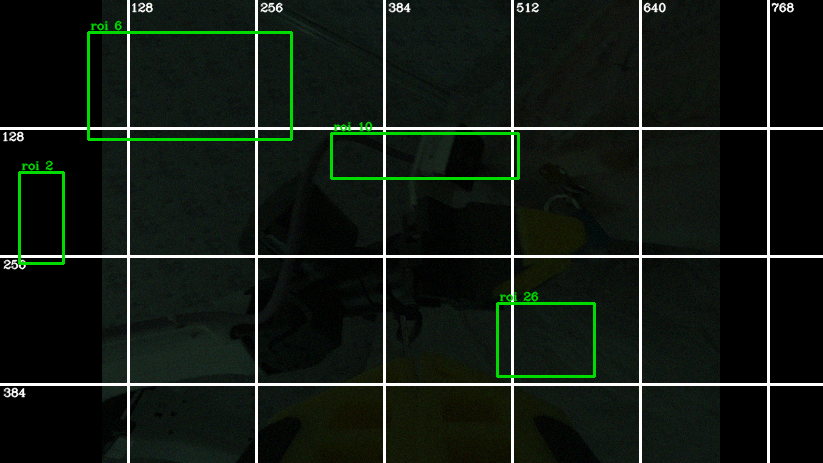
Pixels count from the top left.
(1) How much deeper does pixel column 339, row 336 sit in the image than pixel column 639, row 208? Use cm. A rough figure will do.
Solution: 7 cm
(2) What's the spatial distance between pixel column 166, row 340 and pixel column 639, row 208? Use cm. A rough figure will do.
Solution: 35 cm
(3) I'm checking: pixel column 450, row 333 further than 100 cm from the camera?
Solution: no
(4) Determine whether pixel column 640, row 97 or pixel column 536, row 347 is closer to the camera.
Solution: pixel column 640, row 97
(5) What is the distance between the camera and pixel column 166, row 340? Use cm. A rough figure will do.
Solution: 30 cm
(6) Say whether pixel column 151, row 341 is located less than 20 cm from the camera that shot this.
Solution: no
